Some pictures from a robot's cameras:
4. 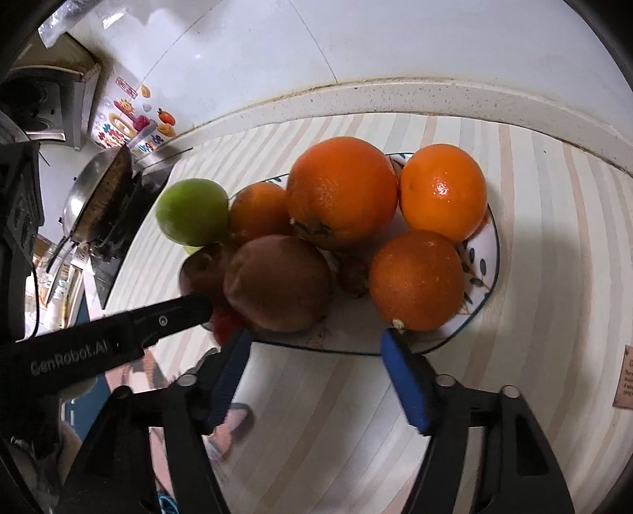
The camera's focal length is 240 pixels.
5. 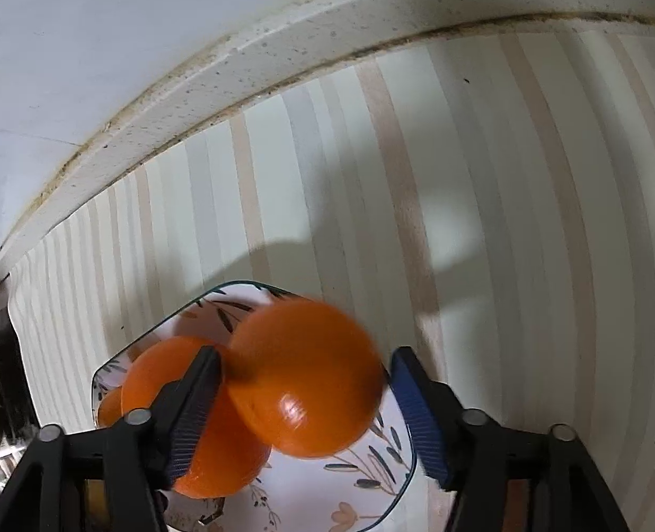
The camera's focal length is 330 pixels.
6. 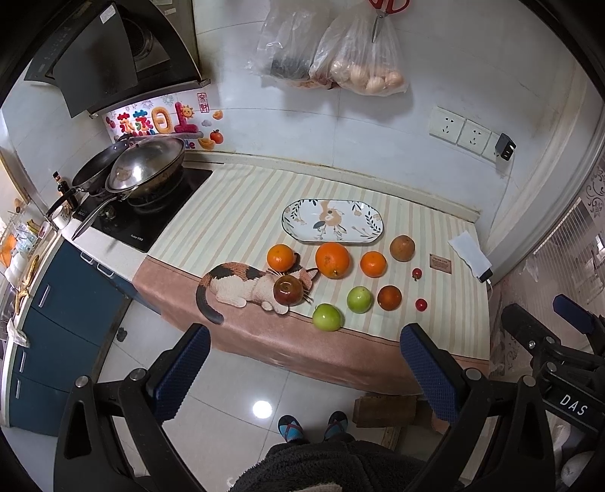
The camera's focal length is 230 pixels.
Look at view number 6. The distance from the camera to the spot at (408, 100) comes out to 0.463 metres.
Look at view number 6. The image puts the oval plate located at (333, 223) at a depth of 0.633 metres.
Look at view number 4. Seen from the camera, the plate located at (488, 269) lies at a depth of 0.118 metres.
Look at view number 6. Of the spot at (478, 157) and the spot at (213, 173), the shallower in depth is the spot at (478, 157).
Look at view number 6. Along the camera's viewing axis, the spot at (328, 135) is 0.636 metres out.
